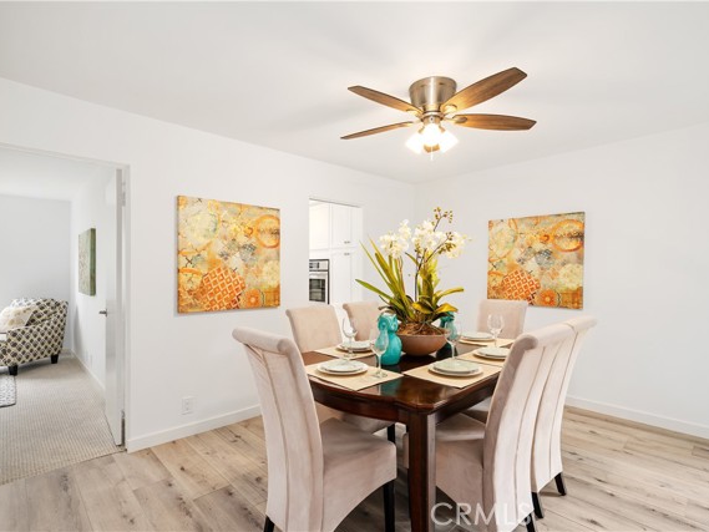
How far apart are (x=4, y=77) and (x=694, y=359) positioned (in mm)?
4928

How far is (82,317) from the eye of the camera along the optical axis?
4.89 m

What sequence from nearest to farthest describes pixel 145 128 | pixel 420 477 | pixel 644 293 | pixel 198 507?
1. pixel 420 477
2. pixel 198 507
3. pixel 145 128
4. pixel 644 293

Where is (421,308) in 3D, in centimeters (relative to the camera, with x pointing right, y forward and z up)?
(39, 220, -24)

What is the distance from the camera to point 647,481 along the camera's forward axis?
2.27m

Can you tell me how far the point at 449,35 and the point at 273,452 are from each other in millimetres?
1995

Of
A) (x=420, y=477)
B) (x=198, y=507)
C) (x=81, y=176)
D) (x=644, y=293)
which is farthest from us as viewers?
(x=81, y=176)

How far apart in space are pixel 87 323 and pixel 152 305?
266cm

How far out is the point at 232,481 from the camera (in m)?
2.22

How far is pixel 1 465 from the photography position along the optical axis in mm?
2358

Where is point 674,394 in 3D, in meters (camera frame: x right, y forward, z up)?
(2.48, 3.00, -1.00)

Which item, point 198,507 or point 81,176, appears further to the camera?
point 81,176

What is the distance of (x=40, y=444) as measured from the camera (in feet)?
8.76

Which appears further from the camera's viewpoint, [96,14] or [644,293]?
[644,293]

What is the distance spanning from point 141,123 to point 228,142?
648 mm

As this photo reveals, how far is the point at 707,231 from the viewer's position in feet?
9.37

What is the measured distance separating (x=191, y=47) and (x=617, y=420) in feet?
13.2

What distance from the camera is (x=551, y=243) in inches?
141

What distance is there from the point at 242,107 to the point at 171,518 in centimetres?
240

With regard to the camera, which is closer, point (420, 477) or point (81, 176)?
point (420, 477)

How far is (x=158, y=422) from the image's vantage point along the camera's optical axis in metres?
2.70

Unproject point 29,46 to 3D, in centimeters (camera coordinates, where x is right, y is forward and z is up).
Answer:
(-157, 181, 106)

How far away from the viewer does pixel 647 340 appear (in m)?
3.12
